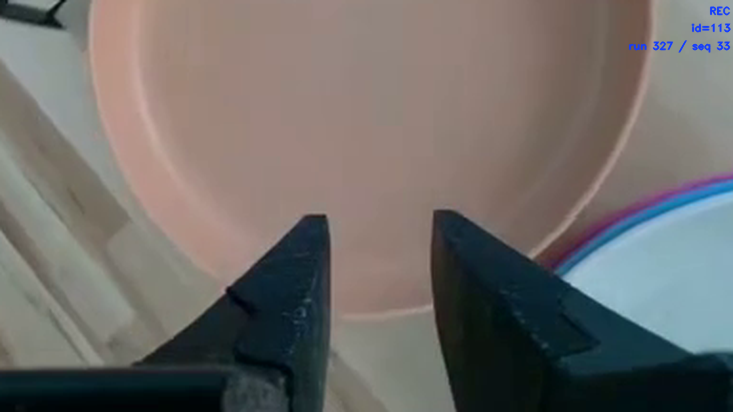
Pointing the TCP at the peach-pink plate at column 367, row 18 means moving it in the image up.
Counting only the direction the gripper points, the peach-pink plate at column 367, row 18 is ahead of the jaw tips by 133 mm.
